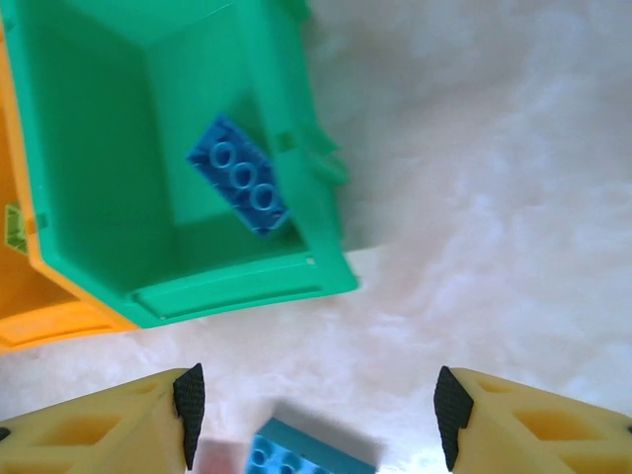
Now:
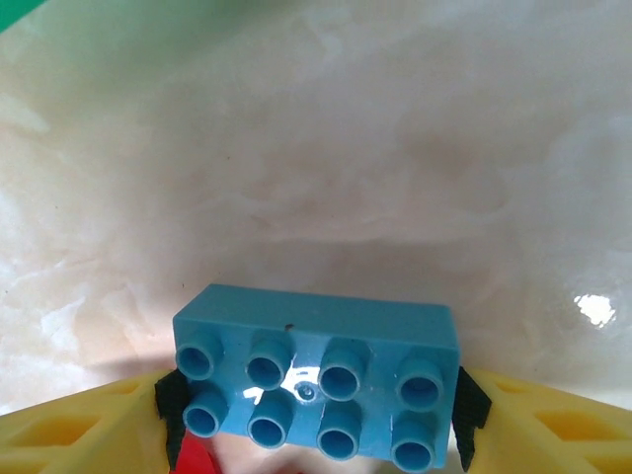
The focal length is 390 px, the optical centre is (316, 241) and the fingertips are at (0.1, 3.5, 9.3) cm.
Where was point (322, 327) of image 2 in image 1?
[316, 460]
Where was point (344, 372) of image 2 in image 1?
out of view
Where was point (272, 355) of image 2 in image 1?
[292, 466]
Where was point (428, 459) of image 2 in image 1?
out of view
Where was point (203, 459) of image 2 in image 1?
out of view
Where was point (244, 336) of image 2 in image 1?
[281, 453]
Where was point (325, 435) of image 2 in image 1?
out of view
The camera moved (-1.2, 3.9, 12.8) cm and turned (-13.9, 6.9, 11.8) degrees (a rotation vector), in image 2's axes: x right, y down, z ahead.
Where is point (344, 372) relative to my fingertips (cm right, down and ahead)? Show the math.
Same point in image 1: out of view, so can't triangulate
Estimated depth ≈ 8.2 cm
Right of the camera = (x − centre x) × depth ÷ focal length = (344 − 316) × 8.2 ÷ 390 = 0.6 cm
Down from the camera = (y − centre y) × depth ÷ focal length = (372 − 241) × 8.2 ÷ 390 = 2.8 cm
From the fingertips = (right, down, depth) − fingertips = (0.6, 2.8, 8.2) − (0.1, 3.5, 9.3) = (0.5, -0.7, -1.1) cm
Between the fingers? maybe
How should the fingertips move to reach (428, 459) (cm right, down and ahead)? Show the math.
Same point in image 1: out of view, so can't triangulate
Estimated depth ≈ 8.2 cm
Right of the camera = (x − centre x) × depth ÷ focal length = (428 − 316) × 8.2 ÷ 390 = 2.4 cm
Down from the camera = (y − centre y) × depth ÷ focal length = (459 − 241) × 8.2 ÷ 390 = 4.6 cm
From the fingertips = (right, down, depth) − fingertips = (2.4, 4.6, 8.2) − (0.1, 3.5, 9.3) = (2.3, 1.1, -1.1) cm
Between the fingers? maybe
